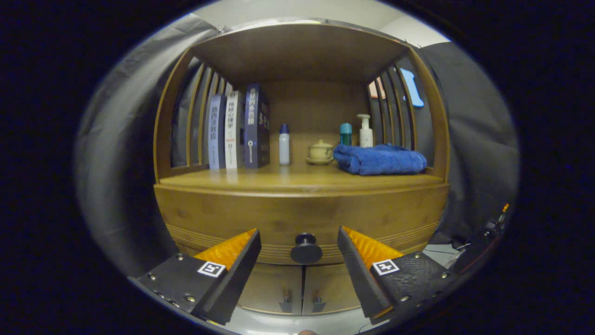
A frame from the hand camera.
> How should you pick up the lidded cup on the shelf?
Grip it gently by the body and keep it upright so the lid doesn't fall off.
> camera to the teal-capped bottle at pixel (345,133) distance pls
44.7 centimetres
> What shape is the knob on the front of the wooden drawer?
The drawer knob is round.
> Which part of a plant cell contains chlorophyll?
The chloroplast
> Based on this photo, what's the distance between the white pump bottle at pixel (365,132) and the saucer at pixel (320,162)?
19.8 centimetres
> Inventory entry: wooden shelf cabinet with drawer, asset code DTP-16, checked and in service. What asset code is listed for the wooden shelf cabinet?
DTP-16
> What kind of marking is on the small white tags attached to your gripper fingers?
Black-and-white square marker patterns
> I want to know how far the folded blue towel at pixel (378,158) is from the camera.
24.8 centimetres
